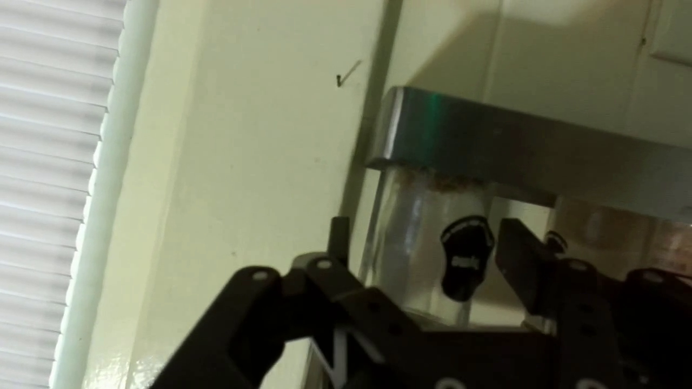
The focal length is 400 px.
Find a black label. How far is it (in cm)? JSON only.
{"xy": [467, 238], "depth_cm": 14.4}
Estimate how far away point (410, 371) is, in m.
0.073
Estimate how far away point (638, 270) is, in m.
0.118
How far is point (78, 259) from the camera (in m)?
0.301
